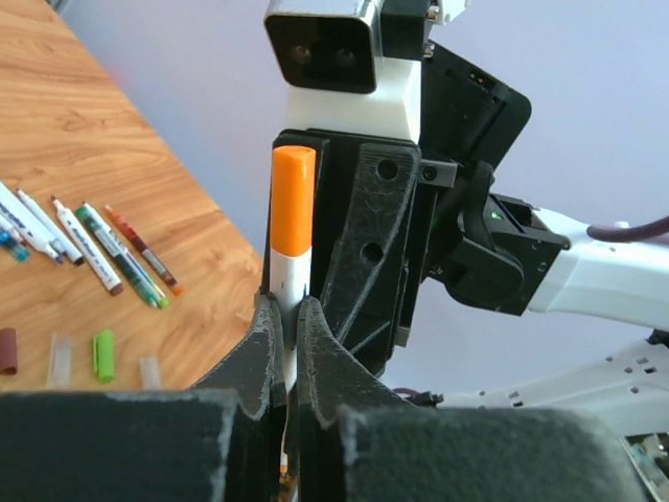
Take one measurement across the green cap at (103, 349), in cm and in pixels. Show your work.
Real span ≈ 4.1 cm
Edge pixels: (102, 332), (105, 382)
Span in pixels = sqrt((105 - 102)^2 + (382 - 332)^2) = 50 px
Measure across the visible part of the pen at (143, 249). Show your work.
Real span ≈ 12.1 cm
Edge pixels: (105, 205), (181, 293)
Span in pixels = sqrt((181 - 105)^2 + (293 - 205)^2) = 116 px
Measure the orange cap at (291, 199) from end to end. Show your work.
Real span ≈ 3.0 cm
Edge pixels: (289, 255), (294, 145)
Span in pixels = sqrt((294 - 289)^2 + (255 - 145)^2) = 110 px
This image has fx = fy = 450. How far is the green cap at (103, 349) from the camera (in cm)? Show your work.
Depth = focal length * real span / span in pixels = 450 * 4.1 / 50 = 36.9 cm
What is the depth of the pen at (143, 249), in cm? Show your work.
Depth = focal length * real span / span in pixels = 450 * 12.1 / 116 = 46.9 cm
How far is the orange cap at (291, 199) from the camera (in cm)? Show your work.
Depth = focal length * real span / span in pixels = 450 * 3.0 / 110 = 12.3 cm
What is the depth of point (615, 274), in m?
0.289
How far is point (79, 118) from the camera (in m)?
0.541
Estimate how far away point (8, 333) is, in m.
0.304
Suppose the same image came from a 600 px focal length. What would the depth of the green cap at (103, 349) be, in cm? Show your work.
Depth = focal length * real span / span in pixels = 600 * 4.1 / 50 = 49.2 cm
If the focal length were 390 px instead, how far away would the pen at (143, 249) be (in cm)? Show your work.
Depth = focal length * real span / span in pixels = 390 * 12.1 / 116 = 40.7 cm
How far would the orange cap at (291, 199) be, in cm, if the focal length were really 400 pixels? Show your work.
Depth = focal length * real span / span in pixels = 400 * 3.0 / 110 = 10.9 cm
